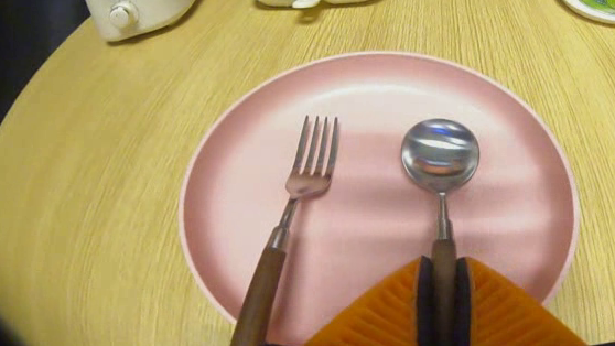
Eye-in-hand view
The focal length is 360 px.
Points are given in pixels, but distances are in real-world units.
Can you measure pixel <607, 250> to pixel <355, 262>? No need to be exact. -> 0.13m
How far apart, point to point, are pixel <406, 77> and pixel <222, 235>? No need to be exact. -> 0.16m
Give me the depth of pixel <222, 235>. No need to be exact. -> 0.18m
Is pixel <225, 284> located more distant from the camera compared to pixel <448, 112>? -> no
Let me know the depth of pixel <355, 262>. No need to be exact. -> 0.17m
